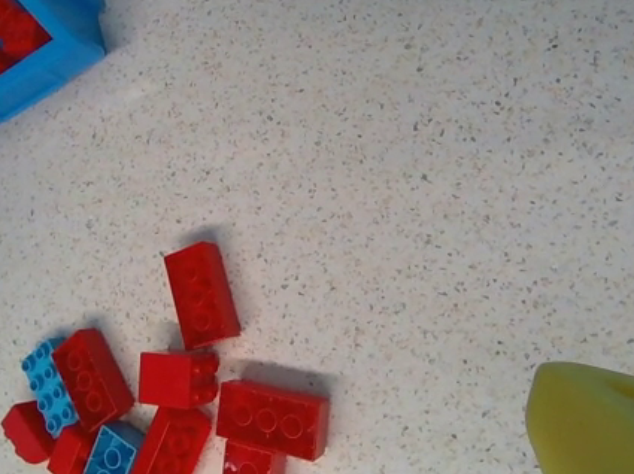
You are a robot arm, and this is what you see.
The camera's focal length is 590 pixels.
<question>Tell me the gap between the fingertips and the taller red block at pixel (87, 367). Use centimeters.</question>
<answer>34.8 centimetres</answer>
<question>Tell me the gap between the fingertips and the red lego at pixel (197, 270). Use centimeters.</question>
<answer>29.2 centimetres</answer>
